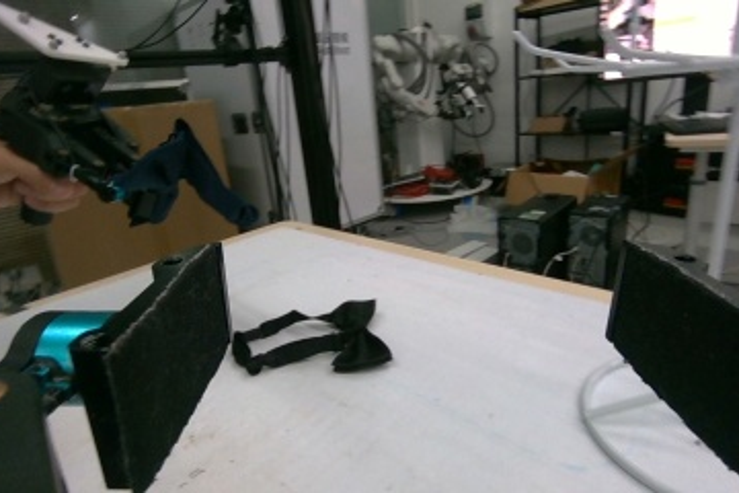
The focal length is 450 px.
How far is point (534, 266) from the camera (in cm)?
163.1
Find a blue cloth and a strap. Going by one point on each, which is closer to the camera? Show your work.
Blue cloth: at (177, 161), depth ≈ 28.5 cm
Strap: at (360, 348), depth ≈ 36.0 cm
Comparison: 28.5 < 36.0
Closer to the camera: blue cloth
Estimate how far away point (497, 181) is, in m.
3.26
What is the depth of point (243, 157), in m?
2.38
